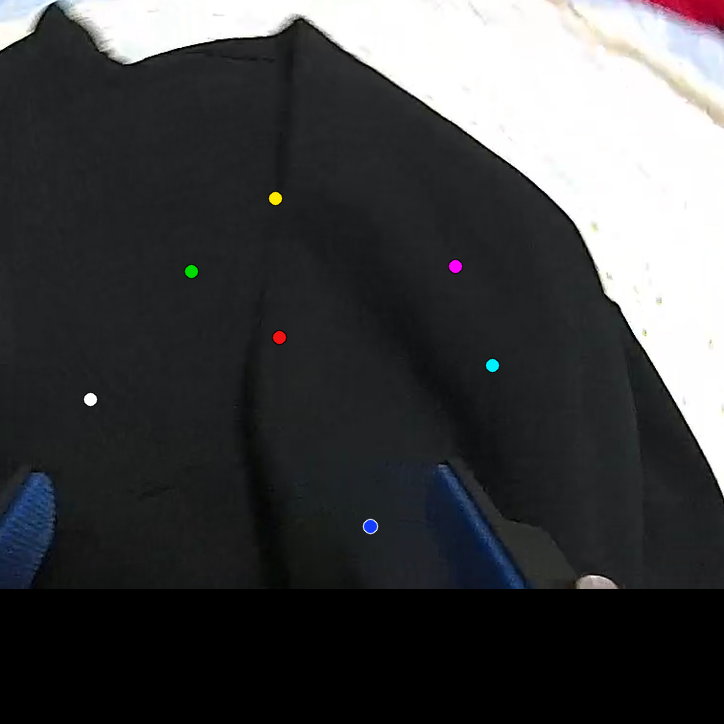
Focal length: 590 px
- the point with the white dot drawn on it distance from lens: 0.201 m
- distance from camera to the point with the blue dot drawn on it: 0.185 m
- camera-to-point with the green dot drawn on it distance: 0.245 m
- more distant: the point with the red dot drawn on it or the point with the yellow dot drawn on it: The point with the yellow dot drawn on it
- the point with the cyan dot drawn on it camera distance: 0.228 m
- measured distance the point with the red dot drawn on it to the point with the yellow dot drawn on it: 0.079 m
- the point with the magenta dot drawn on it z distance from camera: 0.256 m
